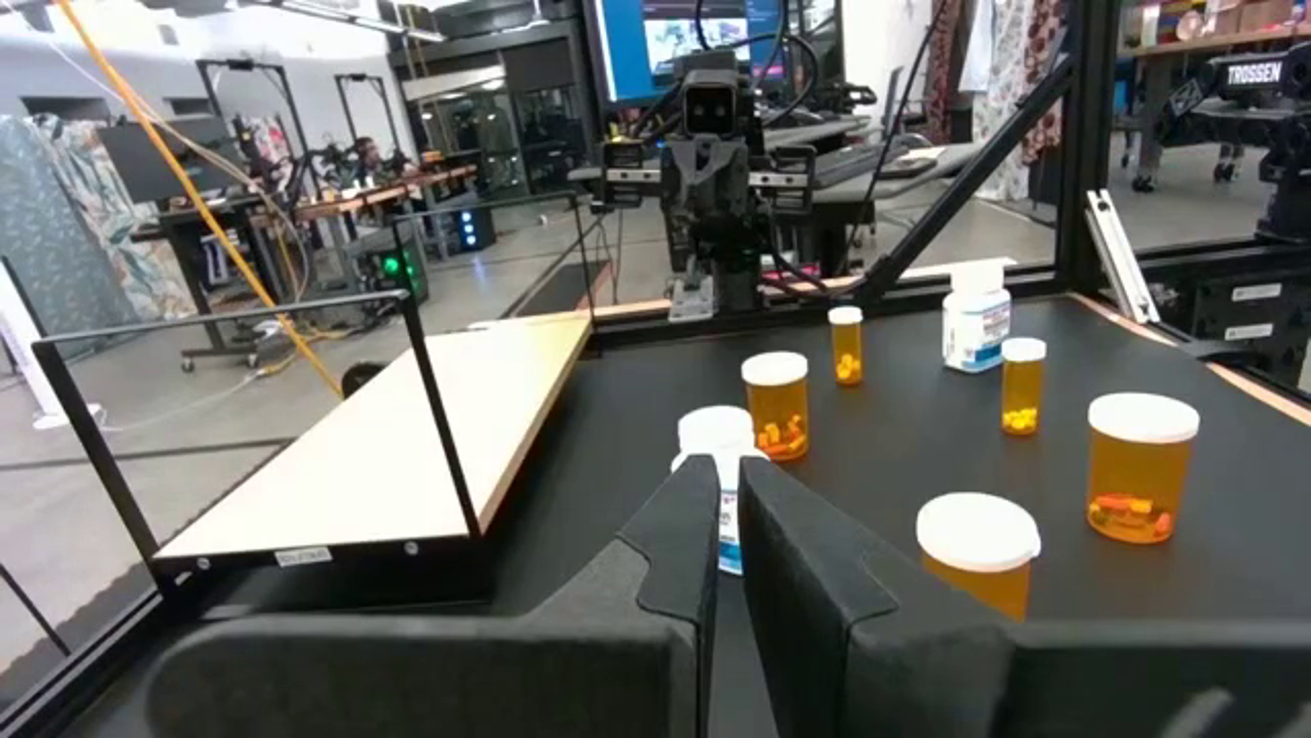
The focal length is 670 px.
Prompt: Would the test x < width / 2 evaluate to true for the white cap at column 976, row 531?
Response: no

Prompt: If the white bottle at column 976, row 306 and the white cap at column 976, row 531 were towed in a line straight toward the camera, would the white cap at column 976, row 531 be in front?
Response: yes

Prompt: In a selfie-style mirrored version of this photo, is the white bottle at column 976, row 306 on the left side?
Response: yes

